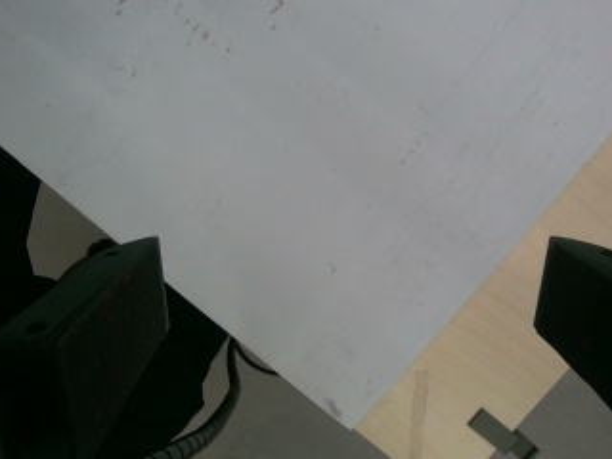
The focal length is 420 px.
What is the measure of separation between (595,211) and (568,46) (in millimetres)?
141

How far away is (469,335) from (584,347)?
0.31 metres

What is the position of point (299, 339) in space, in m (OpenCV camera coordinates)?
(-0.006, 0.095, 0.359)

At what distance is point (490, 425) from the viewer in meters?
0.38

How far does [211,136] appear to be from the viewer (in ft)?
1.15

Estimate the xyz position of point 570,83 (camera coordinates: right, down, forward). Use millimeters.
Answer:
(217, -120, 334)

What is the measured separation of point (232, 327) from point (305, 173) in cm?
14.7

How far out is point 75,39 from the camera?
1.151ft

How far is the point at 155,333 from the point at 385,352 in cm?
29.5

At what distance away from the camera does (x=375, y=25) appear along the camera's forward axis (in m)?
0.34

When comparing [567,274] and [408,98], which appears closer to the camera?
[567,274]

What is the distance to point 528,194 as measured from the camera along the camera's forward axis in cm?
34.2

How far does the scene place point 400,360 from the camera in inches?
14.03

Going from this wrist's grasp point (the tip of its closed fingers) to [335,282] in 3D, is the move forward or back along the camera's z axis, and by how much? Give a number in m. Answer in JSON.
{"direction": "forward", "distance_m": 0.242}

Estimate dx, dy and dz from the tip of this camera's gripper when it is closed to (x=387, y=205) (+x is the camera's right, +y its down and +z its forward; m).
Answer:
(0.058, -0.026, 0.236)

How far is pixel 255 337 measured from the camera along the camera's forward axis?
36.1cm

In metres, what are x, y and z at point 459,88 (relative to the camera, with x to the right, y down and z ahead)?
(0.127, -0.116, 0.338)

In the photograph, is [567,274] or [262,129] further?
[262,129]

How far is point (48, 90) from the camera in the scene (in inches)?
13.98

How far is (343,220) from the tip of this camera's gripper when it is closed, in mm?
240

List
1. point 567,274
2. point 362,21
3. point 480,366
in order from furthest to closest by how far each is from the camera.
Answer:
point 480,366
point 362,21
point 567,274

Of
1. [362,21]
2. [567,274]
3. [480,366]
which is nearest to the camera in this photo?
[567,274]

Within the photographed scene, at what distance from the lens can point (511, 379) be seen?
37.1 cm

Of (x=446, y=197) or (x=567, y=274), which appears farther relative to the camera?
(x=446, y=197)

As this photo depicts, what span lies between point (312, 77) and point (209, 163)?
112mm

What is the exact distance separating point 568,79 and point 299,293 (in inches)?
11.20

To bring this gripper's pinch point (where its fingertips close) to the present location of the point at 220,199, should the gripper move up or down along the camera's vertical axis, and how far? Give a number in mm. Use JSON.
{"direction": "up", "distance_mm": 32}
